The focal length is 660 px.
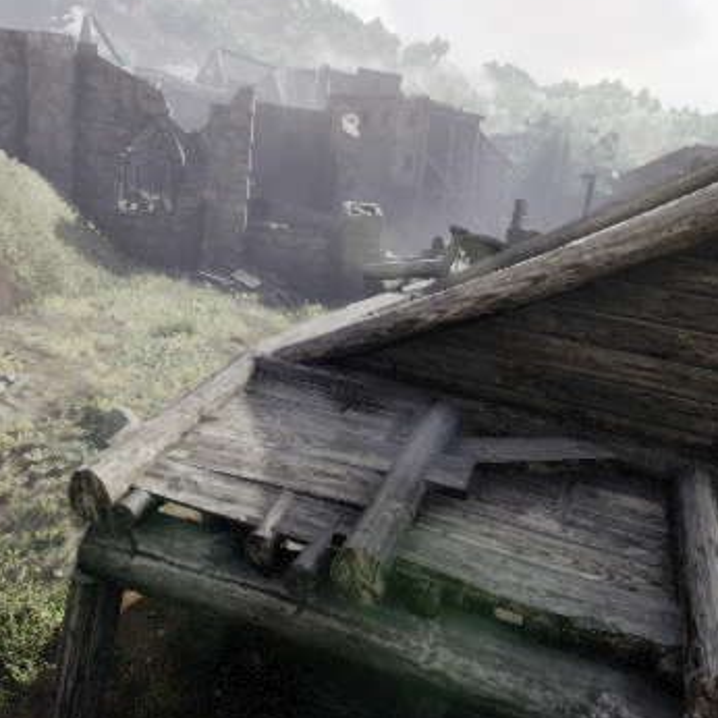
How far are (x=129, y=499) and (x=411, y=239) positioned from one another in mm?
40717

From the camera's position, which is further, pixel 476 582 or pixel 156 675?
pixel 156 675

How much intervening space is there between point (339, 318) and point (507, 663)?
5178 mm

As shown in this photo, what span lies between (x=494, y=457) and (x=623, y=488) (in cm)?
112

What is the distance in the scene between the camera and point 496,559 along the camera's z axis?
15.4 feet

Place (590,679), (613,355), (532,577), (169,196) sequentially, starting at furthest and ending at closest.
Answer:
(169,196) → (613,355) → (532,577) → (590,679)

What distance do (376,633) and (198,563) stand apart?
1.42m

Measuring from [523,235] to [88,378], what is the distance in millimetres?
11842

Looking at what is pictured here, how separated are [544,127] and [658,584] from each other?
60.4 meters

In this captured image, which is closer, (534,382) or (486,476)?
(486,476)

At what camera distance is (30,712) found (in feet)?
23.4

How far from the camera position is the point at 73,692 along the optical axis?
5.63 meters

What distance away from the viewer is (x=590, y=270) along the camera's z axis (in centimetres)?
542

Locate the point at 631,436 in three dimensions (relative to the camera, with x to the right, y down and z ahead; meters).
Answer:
(2.47, 0.69, 5.89)

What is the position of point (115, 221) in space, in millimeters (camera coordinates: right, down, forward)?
(-7987, -4595, 22217)

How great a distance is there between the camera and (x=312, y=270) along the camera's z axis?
23.6m

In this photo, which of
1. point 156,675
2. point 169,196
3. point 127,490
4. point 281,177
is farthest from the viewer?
point 281,177

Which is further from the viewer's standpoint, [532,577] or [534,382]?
[534,382]

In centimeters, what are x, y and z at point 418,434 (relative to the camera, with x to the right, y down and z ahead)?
(53, 65, 583)

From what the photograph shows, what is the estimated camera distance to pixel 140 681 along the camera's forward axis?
24.8 ft

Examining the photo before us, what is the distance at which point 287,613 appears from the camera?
4716mm

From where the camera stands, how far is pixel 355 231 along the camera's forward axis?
23.0 m

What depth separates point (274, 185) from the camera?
41009 mm
